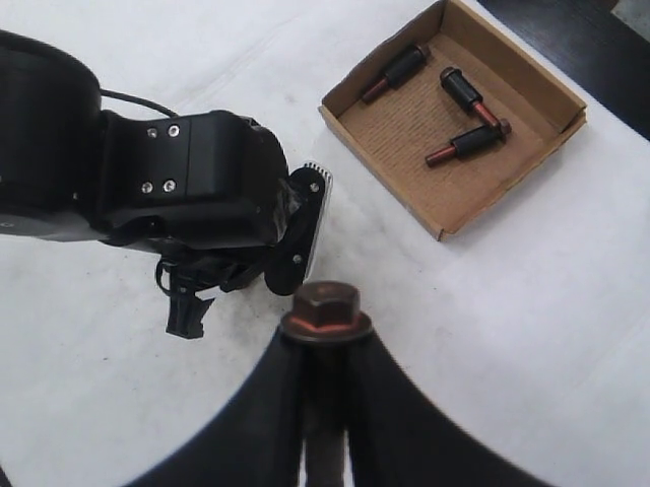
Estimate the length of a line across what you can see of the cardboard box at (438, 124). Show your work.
True span ≈ 15.8 cm
Edges: (381, 180), (518, 47)
Apparent span = √((518 - 381)² + (180 - 47)²) = 191 px
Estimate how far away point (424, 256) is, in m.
0.423
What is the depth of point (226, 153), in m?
0.218
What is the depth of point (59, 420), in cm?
43.3
